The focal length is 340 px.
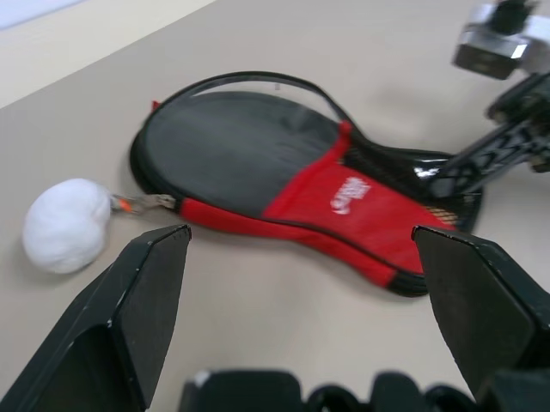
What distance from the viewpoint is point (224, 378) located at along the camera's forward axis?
0.180 ft

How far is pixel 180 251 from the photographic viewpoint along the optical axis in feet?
0.315

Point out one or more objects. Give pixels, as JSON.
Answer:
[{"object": "white ball-like charm", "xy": [65, 225]}]

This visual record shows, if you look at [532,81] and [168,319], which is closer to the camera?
[168,319]

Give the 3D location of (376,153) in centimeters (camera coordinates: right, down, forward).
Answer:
(8.1, -4.4, 27.0)

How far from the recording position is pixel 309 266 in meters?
0.227

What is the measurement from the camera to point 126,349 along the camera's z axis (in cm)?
6.1

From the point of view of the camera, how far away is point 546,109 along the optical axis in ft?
0.668

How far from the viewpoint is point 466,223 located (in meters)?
0.239

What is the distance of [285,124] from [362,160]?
0.078 metres

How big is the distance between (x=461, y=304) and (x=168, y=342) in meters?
0.069

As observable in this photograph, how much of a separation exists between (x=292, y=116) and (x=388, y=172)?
10.4 centimetres

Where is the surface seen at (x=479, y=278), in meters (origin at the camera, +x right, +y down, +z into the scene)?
(0.044, 0.015, 0.072)

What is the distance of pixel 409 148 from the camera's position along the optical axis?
296 millimetres

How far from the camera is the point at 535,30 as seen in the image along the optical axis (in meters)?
0.211

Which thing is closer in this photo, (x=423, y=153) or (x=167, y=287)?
(x=167, y=287)

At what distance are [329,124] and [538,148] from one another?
154 millimetres
